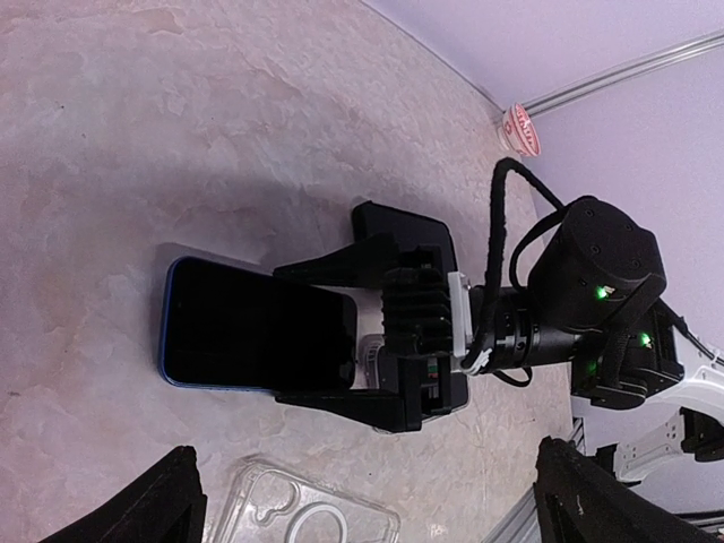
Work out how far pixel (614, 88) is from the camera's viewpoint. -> 73.2 cm.
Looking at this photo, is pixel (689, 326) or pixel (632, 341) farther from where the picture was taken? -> Pixel (689, 326).
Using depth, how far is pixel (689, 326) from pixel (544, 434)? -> 40.2 cm.
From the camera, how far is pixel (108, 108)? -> 19.6 cm.
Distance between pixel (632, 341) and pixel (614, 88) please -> 80.5 cm.
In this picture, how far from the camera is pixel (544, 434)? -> 57.8 cm.
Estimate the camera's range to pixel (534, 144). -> 74.6 cm.
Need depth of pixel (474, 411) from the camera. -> 42.1 cm.
